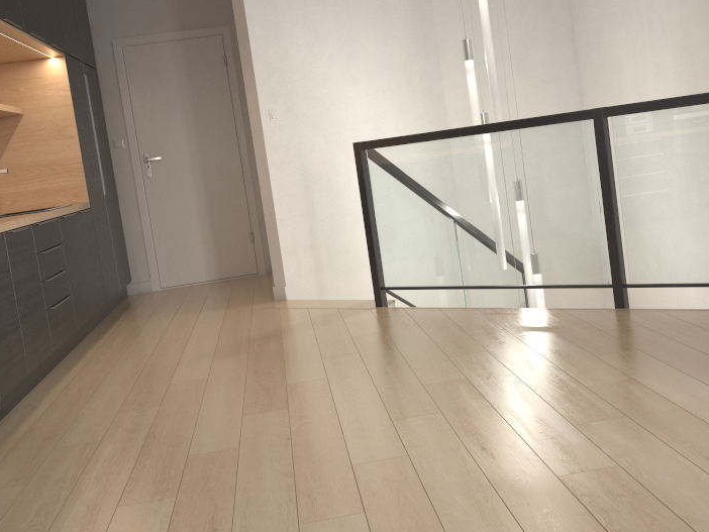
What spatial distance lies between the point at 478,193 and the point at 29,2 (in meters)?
2.95

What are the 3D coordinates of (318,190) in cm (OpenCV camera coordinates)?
(-26, -55, 645)

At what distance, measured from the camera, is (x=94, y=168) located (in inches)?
264

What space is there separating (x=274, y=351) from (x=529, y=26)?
4.46 meters

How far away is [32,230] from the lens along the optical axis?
4777mm

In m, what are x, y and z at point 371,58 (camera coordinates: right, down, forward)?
(0.13, -1.63, 6.95)

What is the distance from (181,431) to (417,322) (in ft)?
5.65

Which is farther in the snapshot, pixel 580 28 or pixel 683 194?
pixel 580 28

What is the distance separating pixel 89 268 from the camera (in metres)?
6.04

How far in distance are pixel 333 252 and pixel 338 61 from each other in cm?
144

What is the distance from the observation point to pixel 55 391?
444 centimetres

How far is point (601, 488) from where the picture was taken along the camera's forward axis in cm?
237

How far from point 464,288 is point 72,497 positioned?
268 cm

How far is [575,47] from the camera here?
778cm

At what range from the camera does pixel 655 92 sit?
6.34 metres

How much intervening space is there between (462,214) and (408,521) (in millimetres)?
2810

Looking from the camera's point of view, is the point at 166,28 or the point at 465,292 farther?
the point at 166,28

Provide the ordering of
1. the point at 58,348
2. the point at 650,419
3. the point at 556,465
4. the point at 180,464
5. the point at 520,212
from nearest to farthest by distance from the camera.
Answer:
the point at 556,465 → the point at 650,419 → the point at 180,464 → the point at 520,212 → the point at 58,348

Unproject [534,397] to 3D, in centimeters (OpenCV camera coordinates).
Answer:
(65, 47, 323)

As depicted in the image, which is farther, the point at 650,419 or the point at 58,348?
the point at 58,348

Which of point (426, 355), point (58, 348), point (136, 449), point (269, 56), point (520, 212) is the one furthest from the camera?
point (269, 56)

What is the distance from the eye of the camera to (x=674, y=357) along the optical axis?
136 inches

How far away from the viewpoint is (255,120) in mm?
6063
